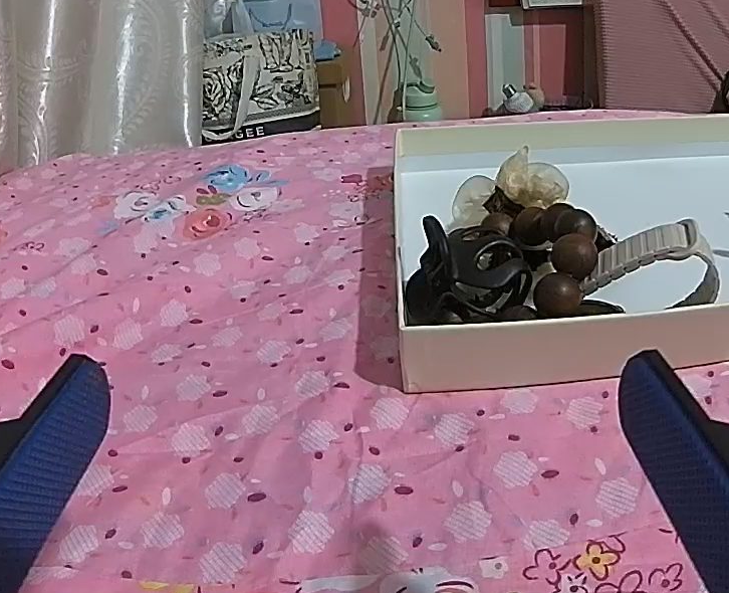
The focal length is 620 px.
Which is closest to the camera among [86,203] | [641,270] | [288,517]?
[288,517]

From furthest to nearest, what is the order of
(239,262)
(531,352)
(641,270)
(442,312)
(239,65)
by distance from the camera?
(239,65) → (239,262) → (641,270) → (442,312) → (531,352)

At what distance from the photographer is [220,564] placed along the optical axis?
0.612 feet

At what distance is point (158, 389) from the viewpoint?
0.863 feet

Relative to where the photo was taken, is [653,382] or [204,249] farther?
[204,249]

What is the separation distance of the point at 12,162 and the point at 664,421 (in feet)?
2.039

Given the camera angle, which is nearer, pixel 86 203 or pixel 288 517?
pixel 288 517

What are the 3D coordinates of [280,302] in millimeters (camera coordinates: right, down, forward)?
(-43, 3, 317)

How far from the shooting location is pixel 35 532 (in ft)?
0.265

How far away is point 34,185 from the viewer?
1.575 ft

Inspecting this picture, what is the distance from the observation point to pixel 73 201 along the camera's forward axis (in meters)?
0.433

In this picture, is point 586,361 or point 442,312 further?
point 442,312

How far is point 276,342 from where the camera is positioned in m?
0.289

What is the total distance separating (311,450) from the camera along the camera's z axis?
9.04 inches

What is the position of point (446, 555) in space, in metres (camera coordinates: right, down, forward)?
(0.026, 0.084, 0.186)

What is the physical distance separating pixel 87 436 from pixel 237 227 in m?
0.295

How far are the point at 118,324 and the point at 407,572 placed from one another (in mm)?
192

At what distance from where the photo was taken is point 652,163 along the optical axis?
0.426 metres

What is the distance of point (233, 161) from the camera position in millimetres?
471

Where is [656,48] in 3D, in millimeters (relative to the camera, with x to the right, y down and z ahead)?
(643, -515, 1166)

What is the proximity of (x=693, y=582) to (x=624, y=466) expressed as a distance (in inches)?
2.20

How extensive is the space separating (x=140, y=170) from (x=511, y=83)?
1073 mm

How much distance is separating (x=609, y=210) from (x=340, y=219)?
0.173 metres
